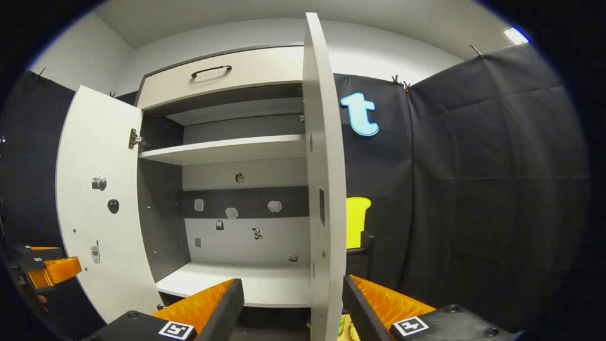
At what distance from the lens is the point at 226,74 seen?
0.46m

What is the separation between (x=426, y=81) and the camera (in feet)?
3.13

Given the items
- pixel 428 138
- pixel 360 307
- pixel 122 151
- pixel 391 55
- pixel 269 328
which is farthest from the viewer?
pixel 391 55

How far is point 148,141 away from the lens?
1.549ft

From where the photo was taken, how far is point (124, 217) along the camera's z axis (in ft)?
1.09

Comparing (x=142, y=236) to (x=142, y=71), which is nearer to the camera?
(x=142, y=236)

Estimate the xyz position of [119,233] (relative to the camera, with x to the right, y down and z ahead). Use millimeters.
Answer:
(-422, 153, 300)

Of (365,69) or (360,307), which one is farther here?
(365,69)

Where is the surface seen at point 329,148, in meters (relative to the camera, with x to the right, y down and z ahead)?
(0.023, -0.022, 0.177)

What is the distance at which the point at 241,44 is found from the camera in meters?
1.13

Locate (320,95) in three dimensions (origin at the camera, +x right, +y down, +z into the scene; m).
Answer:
(0.018, -0.084, 0.186)

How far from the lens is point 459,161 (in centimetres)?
75.6

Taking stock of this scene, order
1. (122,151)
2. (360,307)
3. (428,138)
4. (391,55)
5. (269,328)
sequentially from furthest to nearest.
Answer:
(391,55)
(428,138)
(269,328)
(122,151)
(360,307)

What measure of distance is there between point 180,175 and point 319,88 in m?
0.71

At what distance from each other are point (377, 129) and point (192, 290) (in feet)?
3.78

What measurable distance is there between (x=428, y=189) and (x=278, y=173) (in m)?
0.79

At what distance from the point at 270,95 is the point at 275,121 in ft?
0.75

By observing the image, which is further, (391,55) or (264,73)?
(391,55)

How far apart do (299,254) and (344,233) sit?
63.7 centimetres

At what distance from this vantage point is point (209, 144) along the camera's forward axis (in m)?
0.45

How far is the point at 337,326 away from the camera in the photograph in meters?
0.15

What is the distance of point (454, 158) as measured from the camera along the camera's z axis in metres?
0.79

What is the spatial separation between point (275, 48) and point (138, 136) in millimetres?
472
